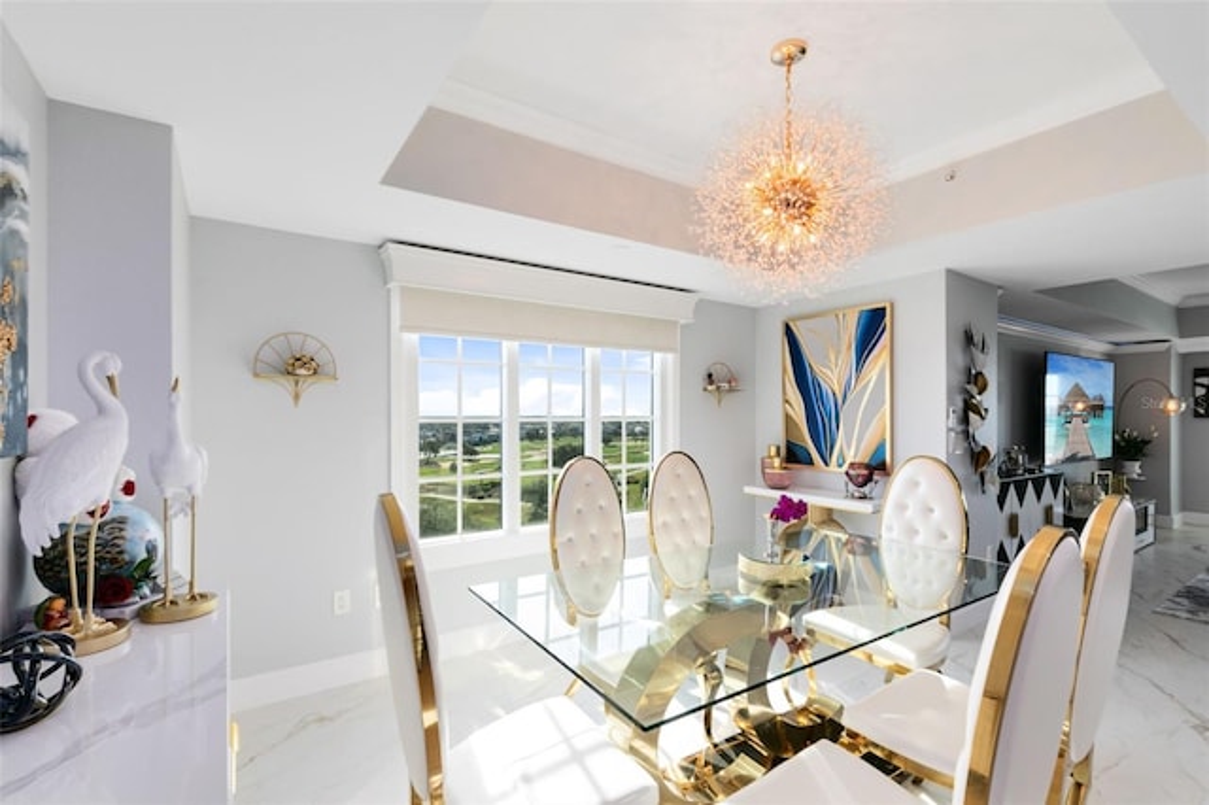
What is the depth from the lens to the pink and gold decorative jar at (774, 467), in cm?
423.0
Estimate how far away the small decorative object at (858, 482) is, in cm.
360.0
